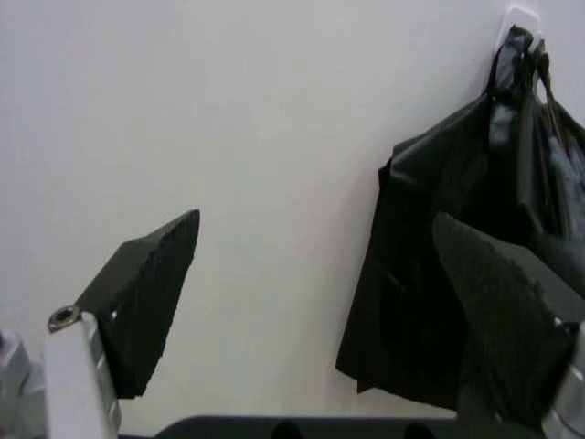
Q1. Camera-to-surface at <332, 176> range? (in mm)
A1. 435

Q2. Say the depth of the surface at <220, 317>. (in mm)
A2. 468

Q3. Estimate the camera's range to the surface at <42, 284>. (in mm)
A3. 424

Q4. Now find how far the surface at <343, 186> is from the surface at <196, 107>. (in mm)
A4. 221

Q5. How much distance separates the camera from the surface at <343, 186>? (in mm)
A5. 440

